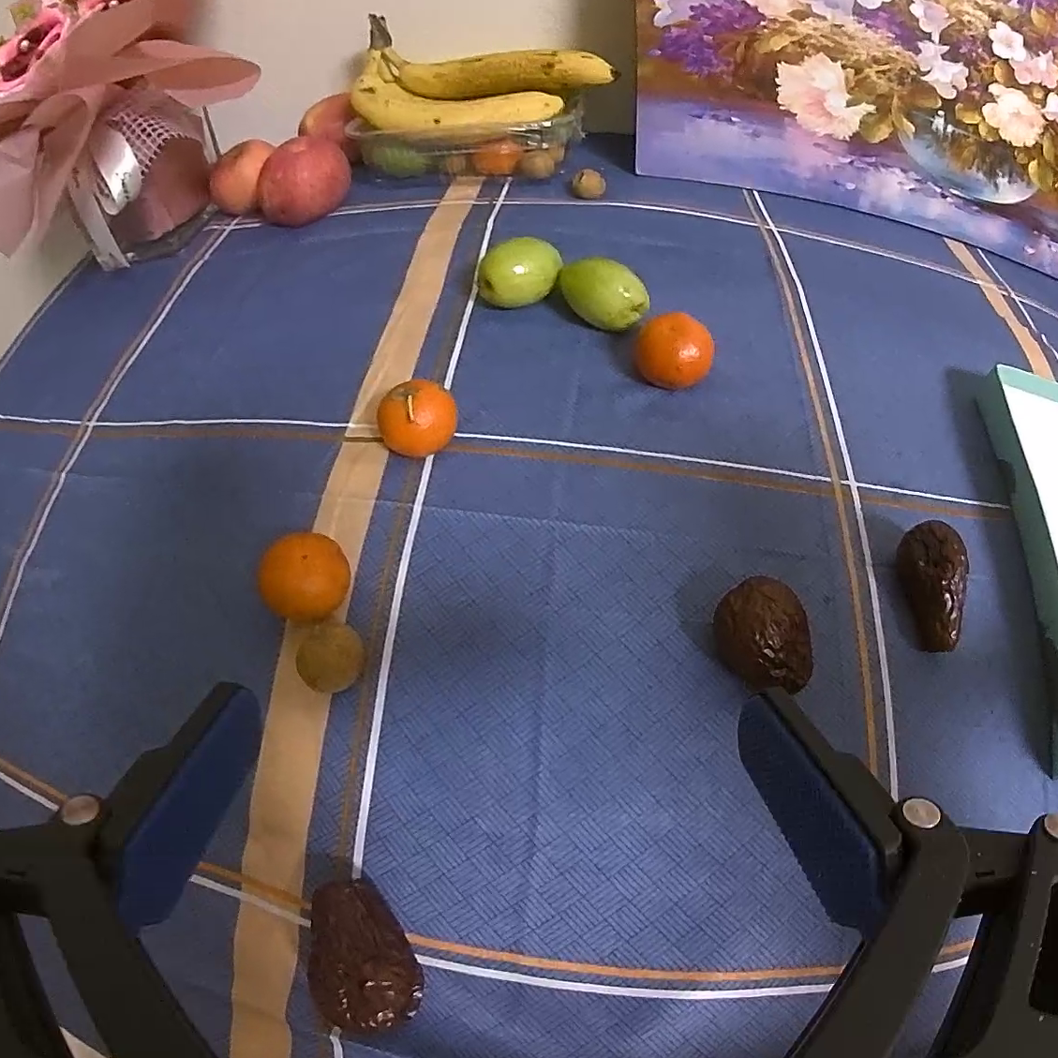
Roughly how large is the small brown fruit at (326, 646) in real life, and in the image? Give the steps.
Actual size ≈ 2.7 cm
Edge pixels: (319, 621), (340, 692)
Size in the image = √((340 − 319)² + (692 − 621)²) = 74 px
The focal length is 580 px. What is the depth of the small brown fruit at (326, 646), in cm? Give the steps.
Depth = focal length × actual size ÷ size in the image = 580 × 2.7 ÷ 74 = 21.2 cm
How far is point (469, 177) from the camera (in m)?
0.413
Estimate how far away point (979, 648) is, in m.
0.187
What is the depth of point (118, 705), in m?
0.209
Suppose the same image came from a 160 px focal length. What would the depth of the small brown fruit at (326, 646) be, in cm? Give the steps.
Depth = focal length × actual size ÷ size in the image = 160 × 2.7 ÷ 74 = 5.8 cm
